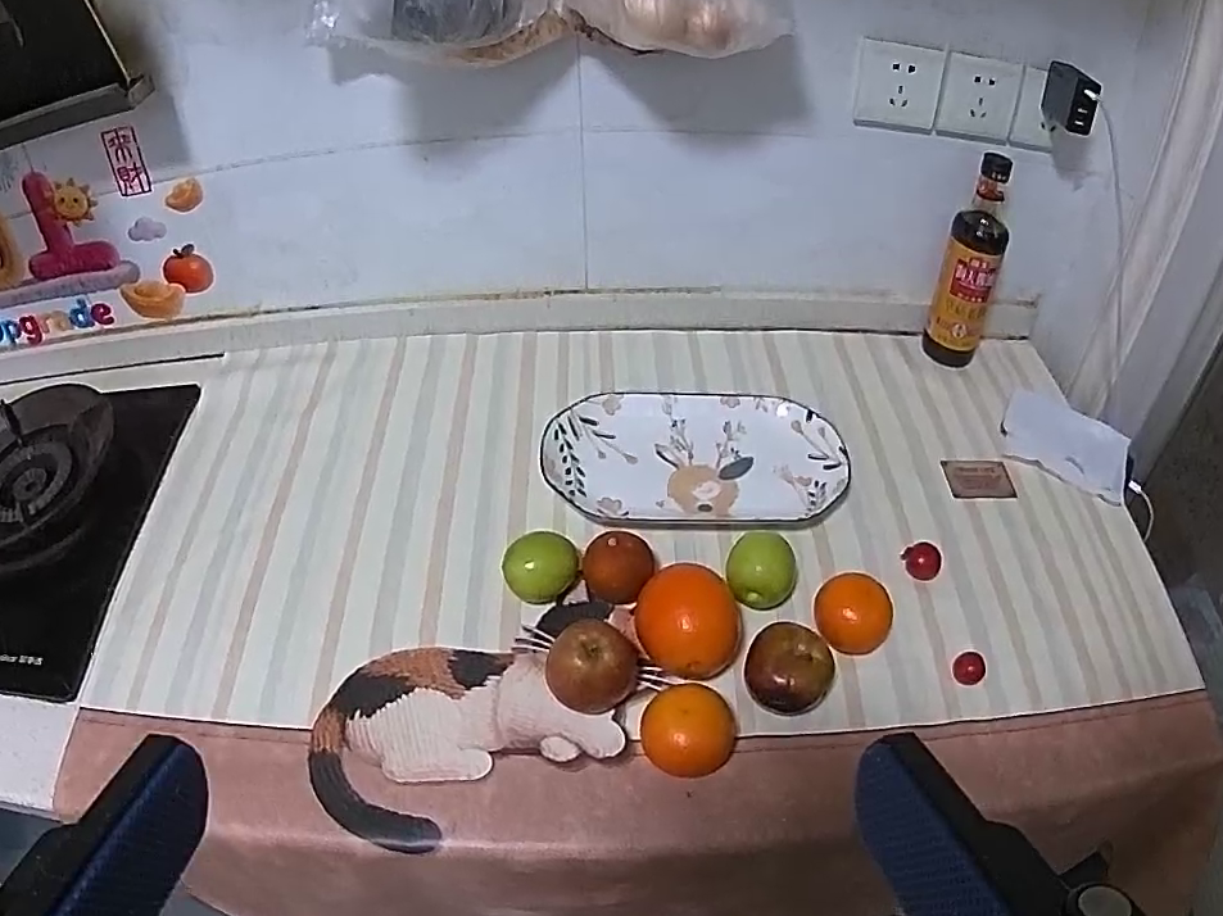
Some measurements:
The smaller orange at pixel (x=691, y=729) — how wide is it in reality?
I'd estimate 6.6 cm.

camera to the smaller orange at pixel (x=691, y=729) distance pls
49.6 cm from the camera.

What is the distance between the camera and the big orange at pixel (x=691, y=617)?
Its depth is about 53.3 cm.

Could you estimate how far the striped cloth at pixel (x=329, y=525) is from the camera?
Depth: 69.5 cm.

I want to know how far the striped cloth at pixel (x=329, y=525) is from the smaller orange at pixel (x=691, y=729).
Estimated: 37.2 cm.

